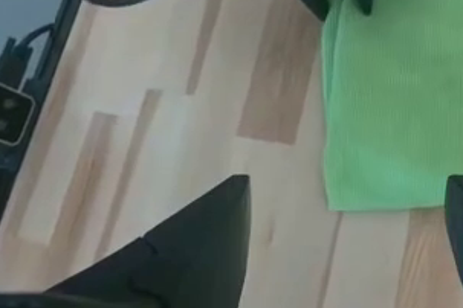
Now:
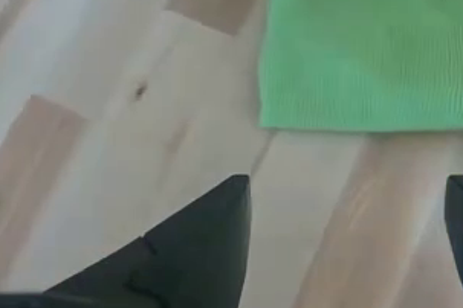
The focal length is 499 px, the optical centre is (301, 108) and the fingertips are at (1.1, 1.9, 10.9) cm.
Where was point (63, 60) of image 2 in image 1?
[173, 192]
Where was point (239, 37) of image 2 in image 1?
[296, 146]
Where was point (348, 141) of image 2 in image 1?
[400, 216]
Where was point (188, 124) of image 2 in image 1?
[275, 221]
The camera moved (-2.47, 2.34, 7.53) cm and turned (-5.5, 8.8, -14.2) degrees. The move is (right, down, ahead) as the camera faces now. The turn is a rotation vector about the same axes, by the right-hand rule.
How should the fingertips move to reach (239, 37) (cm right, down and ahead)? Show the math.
Same point in image 1: (296, 146)
Lens distortion: small
Corrected for the turn = (296, 146) rotated by (5.5, -8.8, 14.2) degrees = (216, 87)
Shift in y = 87 - 37 = 50 px
Pixels from centre = 87 - 108 = -21 px
Depth = (focal length * move down - pixels from centre * move ahead) / shift = (499 * 2.34 - (-21) * 7.53) / 50 = (1167.66 - (-158.13)) / 50 = 1325.79 / 50 = 26.5 cm
Right of the camera = (x - centre x) * depth / focal length = (239 - 301) * 26.5 / 499 = -3.3 cm
Down from the camera = (y - centre y) * depth / focal length = (37 - 108) * 26.5 / 499 = -3.8 cm
Offset = (right, down, depth) - fingertips = (-3.3, -3.8, 26.5) - (1.1, 1.9, 10.9) = (-4.4, -5.7, 15.6) cm
Would closing now pinch that exact spot? no
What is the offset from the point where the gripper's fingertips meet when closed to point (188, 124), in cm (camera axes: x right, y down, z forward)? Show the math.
Same point in image 1: (275, 221)
Lens distortion: small
Corrected for the turn = (275, 221) rotated by (5.5, -8.8, 14.2) degrees = (177, 155)
Shift in y = 155 - 124 = 31 px
Pixels from centre = 155 - 108 = 47 px
Depth = (focal length * move down - pixels from centre * move ahead) / shift = (499 * 2.34 - 47 * 7.53) / 31 = (1167.66 - 353.91) / 31 = 813.75 / 31 = 26.2 cm
Right of the camera = (x - centre x) * depth / focal length = (188 - 301) * 26.2 / 499 = -5.9 cm
Down from the camera = (y - centre y) * depth / focal length = (124 - 108) * 26.2 / 499 = 0.8 cm
Offset = (right, down, depth) - fingertips = (-5.9, 0.8, 26.2) - (1.1, 1.9, 10.9) = (-7.0, -1.1, 15.3) cm
Would closing now pinch that exact spot? no
